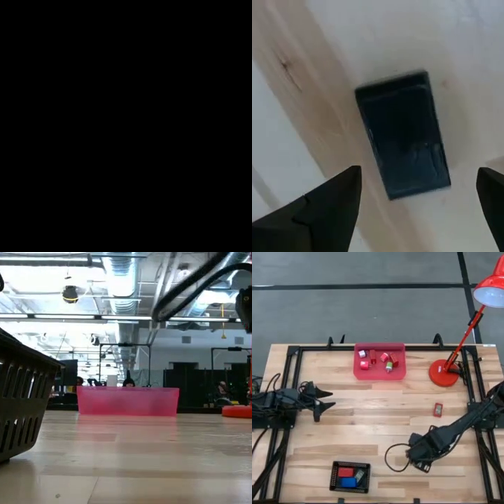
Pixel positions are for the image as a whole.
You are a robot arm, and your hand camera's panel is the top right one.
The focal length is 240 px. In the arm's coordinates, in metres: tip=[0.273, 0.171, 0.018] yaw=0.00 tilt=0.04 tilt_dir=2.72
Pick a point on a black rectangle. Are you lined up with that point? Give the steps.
Black rectangle: at (404, 134)
Spot straight below the gripper: (419, 164)
Error right in the picture ≈ -0.008 m
Error up in the picture ≈ 0.016 m
Picture right, in the arm's axes = (cos(yaw), sin(yaw)) = (cos(0.00), sin(0.00)) = (1.000, 0.000)
Picture up, in the arm's axes = (-sin(yaw), cos(yaw)) = (0.000, 1.000)
Move = error right × picture right + error up × picture up = -0.008 × (1.000, 0.000) + 0.016 × (0.000, 1.000) = (-0.008, 0.016) m
Goal = tip + move = (0.273, 0.171) + (-0.008, 0.016) = (0.265, 0.187) m
Distance to move = √((-0.008)² + 0.016²) = 0.018 m
Lined up (within 0.02 m)? 0.018 < 0.02, so yes
